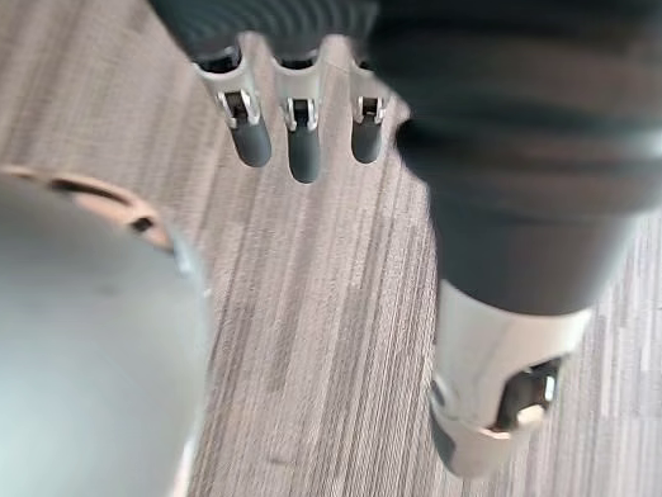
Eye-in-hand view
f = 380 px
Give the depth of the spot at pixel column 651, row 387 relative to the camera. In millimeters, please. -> About 1048 mm.
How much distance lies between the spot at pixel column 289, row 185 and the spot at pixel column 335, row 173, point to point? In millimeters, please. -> 94 mm or so.
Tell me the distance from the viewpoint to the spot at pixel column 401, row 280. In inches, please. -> I'd say 29.6 in.
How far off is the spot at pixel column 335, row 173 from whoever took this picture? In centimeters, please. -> I'd say 71.0 cm.
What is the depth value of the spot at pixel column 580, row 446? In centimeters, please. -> Estimated at 92.0 cm.
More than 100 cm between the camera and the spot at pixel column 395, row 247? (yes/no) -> no
